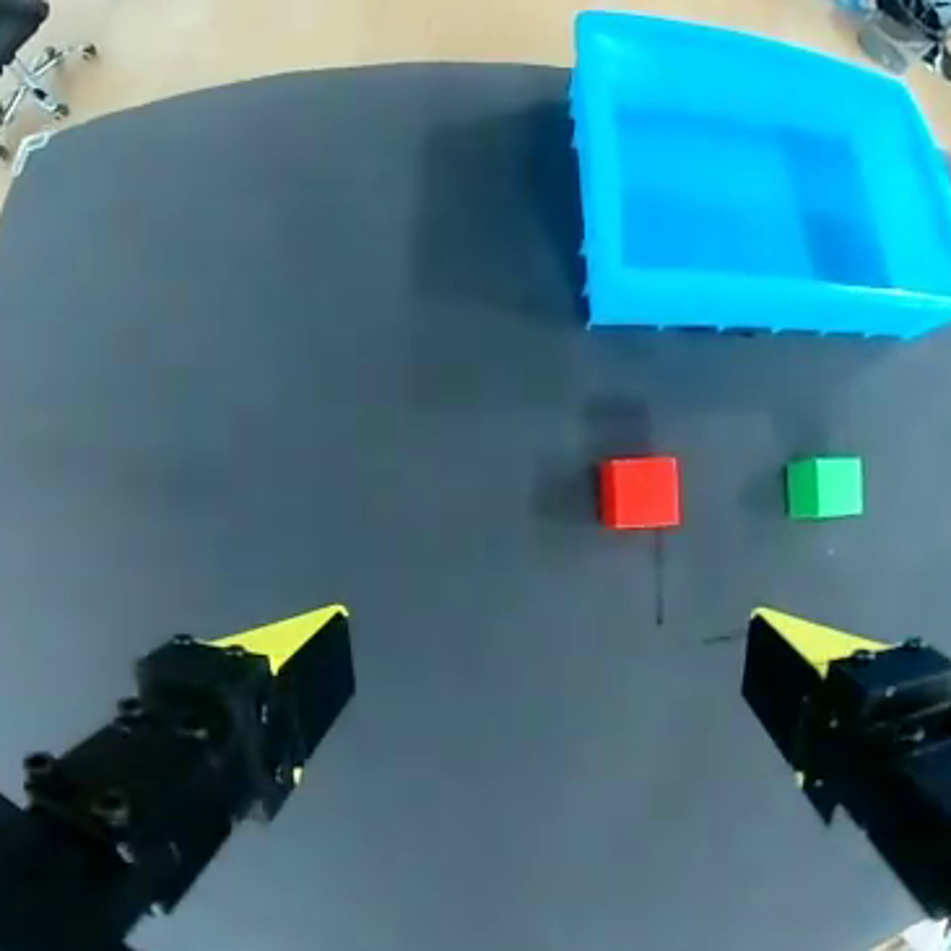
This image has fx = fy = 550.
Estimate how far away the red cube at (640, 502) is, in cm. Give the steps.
Real span ≈ 3.2 cm
Edge pixels: (640, 456), (640, 528)
Apparent span = 528 − 456 = 72 px
Depth = focal length × real span / apparent span = 550 × 3.2 / 72 = 24.4 cm
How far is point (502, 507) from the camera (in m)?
0.255
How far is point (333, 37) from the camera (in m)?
1.107
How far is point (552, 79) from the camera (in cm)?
30.4
